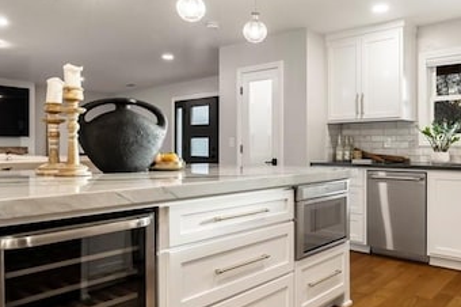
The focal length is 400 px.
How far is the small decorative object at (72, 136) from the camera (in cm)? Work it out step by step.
Edge pixels: (75, 86), (74, 177)
Physical size ≈ 37.2 cm
Size in the image = √((75 - 74)² + (177 - 86)²) = 91 px
Distance from the camera = focal length × physical size / size in the image = 400 × 37.2 / 91 = 163.5 cm
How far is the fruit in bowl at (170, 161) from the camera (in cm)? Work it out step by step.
Edge pixels: (151, 166), (184, 166)
Physical size ≈ 17.8 cm
Size in the image = 184 - 151 = 33 px
Distance from the camera = focal length × physical size / size in the image = 400 × 17.8 / 33 = 215.8 cm
